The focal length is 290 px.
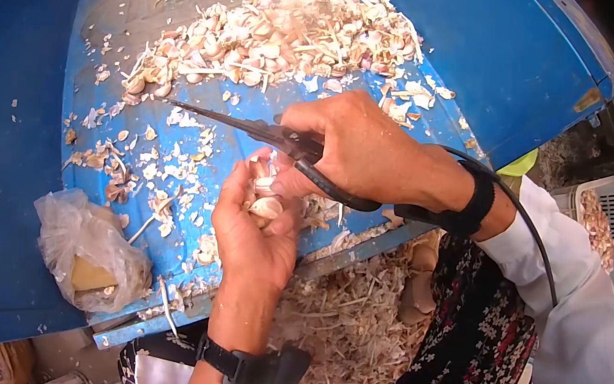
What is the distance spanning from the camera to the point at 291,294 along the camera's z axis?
492 millimetres

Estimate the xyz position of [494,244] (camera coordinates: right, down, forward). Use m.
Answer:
(0.157, 0.041, 0.204)

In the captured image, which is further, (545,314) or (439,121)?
(439,121)

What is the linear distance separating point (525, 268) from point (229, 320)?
0.856 ft

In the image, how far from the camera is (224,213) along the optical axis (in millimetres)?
235

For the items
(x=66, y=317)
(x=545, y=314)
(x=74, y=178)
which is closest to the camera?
(x=545, y=314)

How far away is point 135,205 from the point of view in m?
0.319

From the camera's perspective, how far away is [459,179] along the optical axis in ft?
0.605

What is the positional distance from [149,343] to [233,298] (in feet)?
0.419

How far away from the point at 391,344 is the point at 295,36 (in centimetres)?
62.4

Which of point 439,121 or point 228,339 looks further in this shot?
point 439,121

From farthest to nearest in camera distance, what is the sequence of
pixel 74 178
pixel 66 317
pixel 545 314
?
pixel 74 178 → pixel 66 317 → pixel 545 314

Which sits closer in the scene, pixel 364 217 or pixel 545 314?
pixel 545 314

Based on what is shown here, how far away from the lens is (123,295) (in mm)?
251

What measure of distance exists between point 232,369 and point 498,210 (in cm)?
24.7

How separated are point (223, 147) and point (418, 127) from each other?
26.2 centimetres

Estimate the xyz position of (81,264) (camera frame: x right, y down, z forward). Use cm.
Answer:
(-24.4, 7.6, 24.0)

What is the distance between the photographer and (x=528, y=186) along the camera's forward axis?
198 millimetres

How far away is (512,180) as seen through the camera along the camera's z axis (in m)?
0.761

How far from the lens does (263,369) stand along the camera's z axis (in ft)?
0.745

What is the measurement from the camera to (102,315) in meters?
0.269

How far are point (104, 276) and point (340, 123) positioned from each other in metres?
0.291

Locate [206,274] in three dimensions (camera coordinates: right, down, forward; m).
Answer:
(-0.111, 0.091, 0.302)
